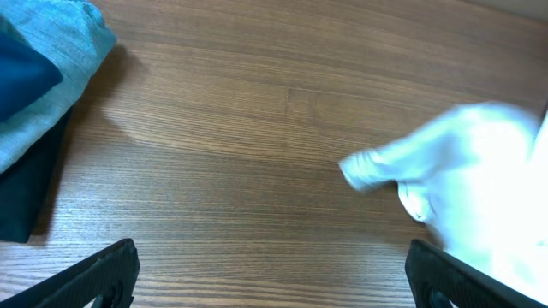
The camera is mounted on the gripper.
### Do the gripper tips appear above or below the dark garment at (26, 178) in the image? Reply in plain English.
The gripper tips appear below the dark garment at (26, 178) in the image.

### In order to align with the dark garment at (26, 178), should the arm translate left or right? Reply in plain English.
Left!

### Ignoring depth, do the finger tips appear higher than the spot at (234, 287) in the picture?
Yes.

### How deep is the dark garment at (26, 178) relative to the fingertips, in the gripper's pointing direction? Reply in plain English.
I'd say 11.8 centimeters.

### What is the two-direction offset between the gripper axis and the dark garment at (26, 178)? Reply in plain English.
Move 19.8 centimeters to the left and 4.2 centimeters down.

